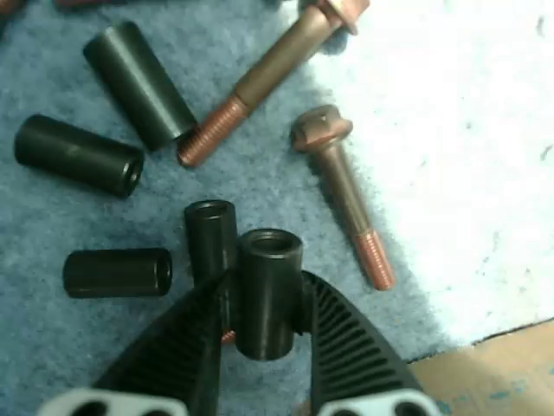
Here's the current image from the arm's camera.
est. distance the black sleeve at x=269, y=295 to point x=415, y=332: 8.8 centimeters
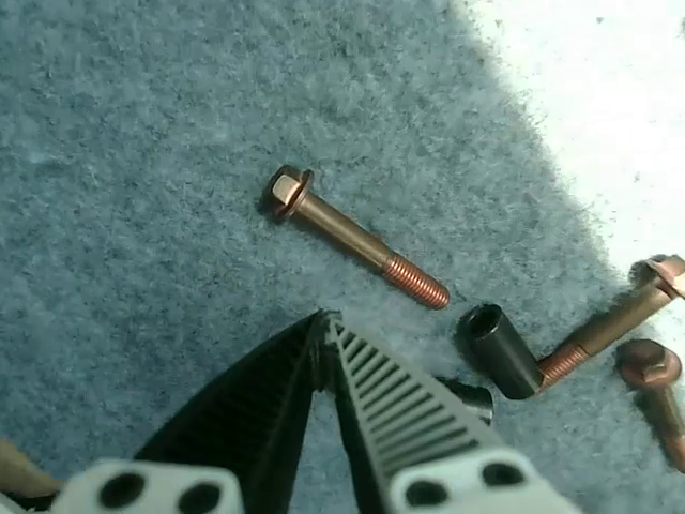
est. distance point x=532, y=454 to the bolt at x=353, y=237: 12.8 centimeters
